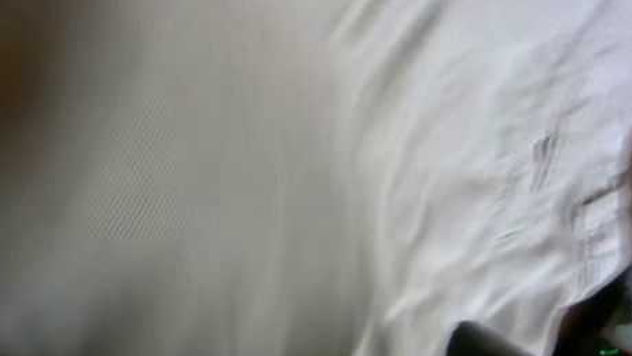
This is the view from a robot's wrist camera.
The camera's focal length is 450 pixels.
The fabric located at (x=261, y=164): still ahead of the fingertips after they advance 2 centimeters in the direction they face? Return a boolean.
True

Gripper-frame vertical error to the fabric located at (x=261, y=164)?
Up by 2.4 centimeters

